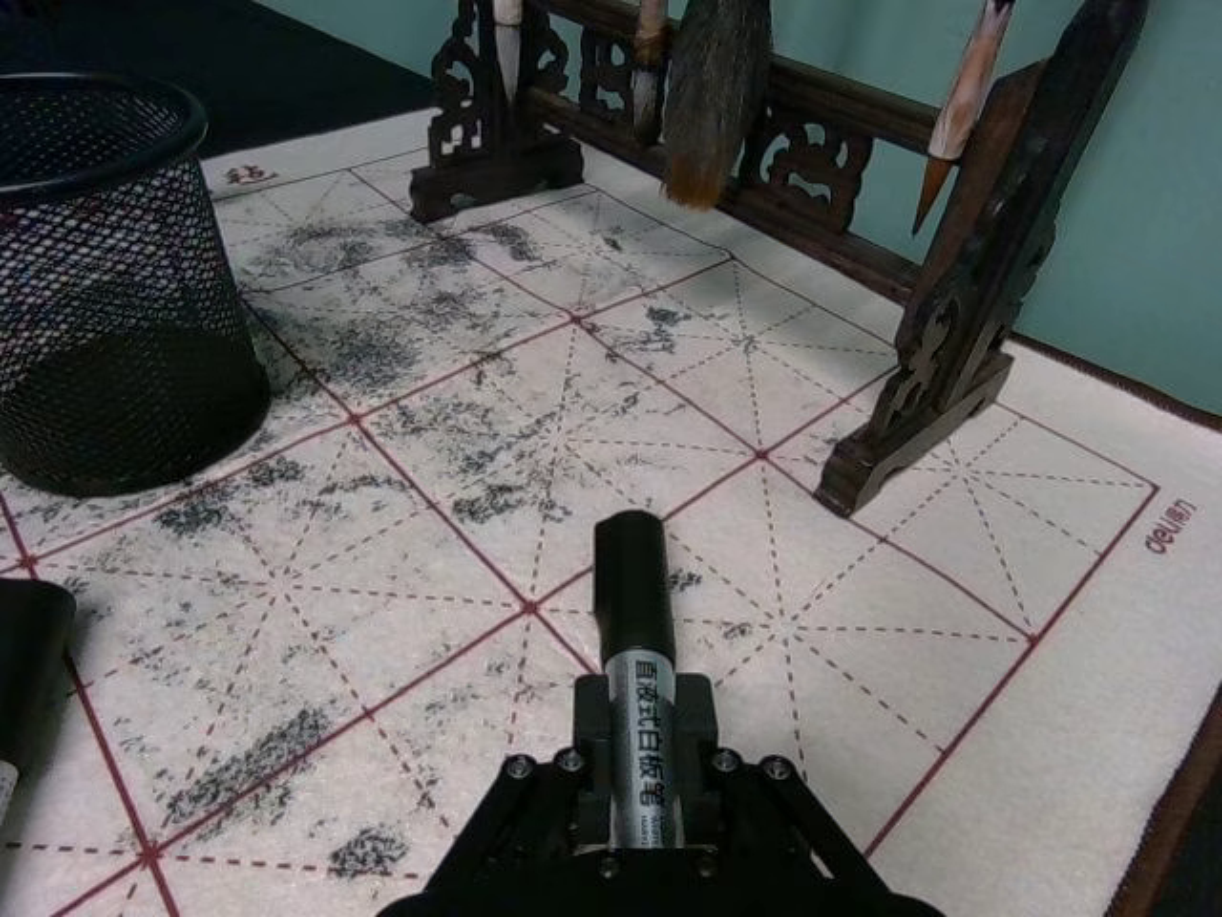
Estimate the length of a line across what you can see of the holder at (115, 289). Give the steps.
Physical size ≈ 12.6 cm
Edge pixels: (135, 79), (135, 491)
Size in the image = 491 - 79 = 412 px
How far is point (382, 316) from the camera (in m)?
0.309
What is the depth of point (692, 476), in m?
0.250
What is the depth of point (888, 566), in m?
0.226
